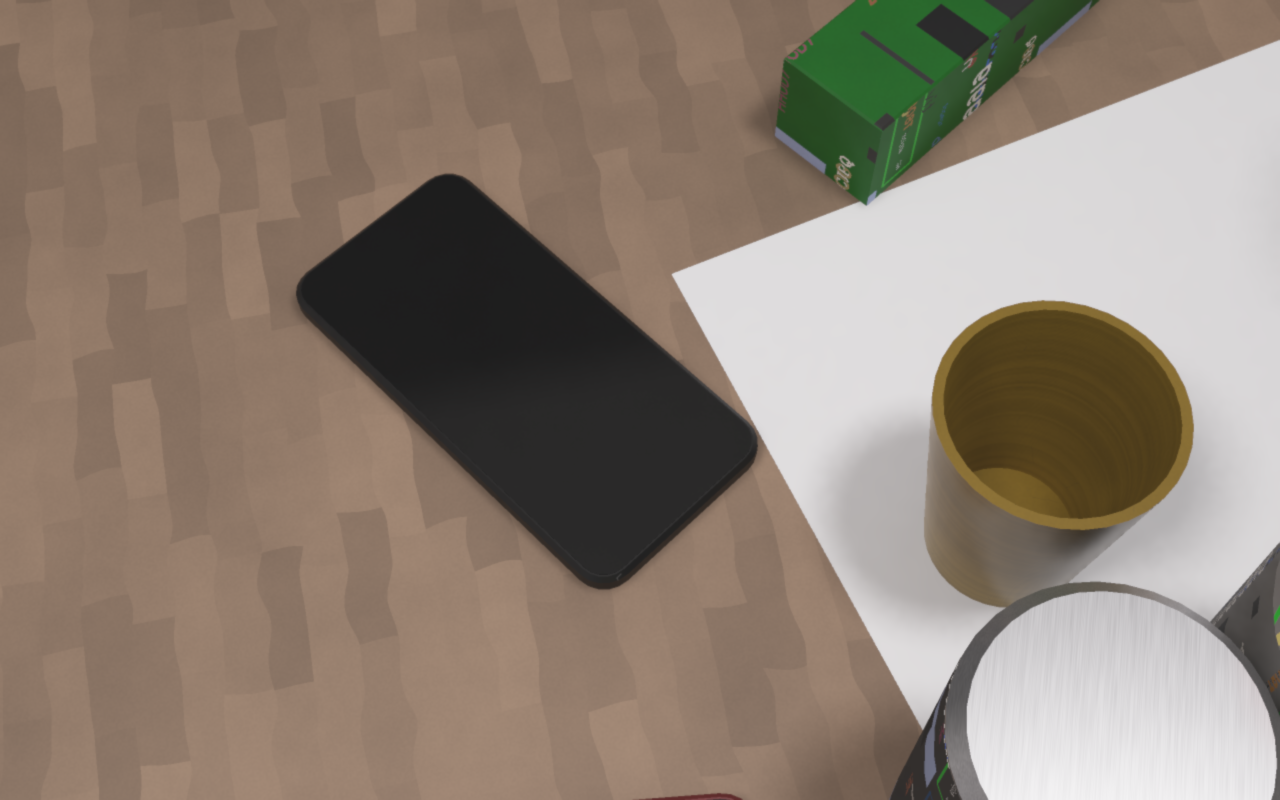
The physical width of the phone at 529,378 comes out to 3 inches.
The true width of the cup is 3 inches.
From the viewpoint of this photo, the phone at 529,378 is 20 inches away.
